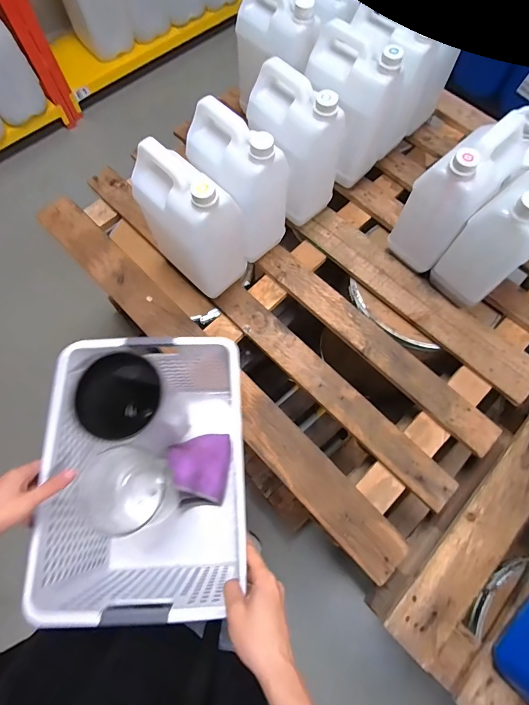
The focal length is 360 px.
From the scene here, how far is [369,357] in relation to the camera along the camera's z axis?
785 mm

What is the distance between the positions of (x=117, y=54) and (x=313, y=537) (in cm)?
256.3

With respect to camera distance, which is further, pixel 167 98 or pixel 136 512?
pixel 167 98

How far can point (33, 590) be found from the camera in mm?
420

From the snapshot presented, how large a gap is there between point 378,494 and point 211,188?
64.0 centimetres

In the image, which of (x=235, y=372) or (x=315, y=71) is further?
(x=315, y=71)

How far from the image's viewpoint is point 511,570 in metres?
0.681

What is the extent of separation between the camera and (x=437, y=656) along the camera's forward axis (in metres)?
0.605

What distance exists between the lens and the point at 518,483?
0.701 metres

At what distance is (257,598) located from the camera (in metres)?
0.394

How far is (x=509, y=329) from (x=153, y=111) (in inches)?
85.46

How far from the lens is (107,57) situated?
1972 mm

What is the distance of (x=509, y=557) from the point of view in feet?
2.303

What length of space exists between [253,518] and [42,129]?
2.090 metres

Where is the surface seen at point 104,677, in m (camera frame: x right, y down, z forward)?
(-0.181, 0.368, 0.409)

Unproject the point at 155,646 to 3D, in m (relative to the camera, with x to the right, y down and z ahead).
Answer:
(-0.140, 0.378, 0.465)

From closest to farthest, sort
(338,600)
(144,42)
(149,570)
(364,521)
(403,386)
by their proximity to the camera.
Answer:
(149,570), (364,521), (403,386), (338,600), (144,42)

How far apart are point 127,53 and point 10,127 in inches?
30.78

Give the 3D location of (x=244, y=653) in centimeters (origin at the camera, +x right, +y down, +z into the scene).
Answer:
(-2.0, 30.1, 36.2)

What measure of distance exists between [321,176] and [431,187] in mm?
248

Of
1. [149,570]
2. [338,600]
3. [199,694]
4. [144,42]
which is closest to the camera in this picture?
[199,694]

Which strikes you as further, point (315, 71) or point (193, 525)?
point (315, 71)

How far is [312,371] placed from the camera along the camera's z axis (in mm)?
776
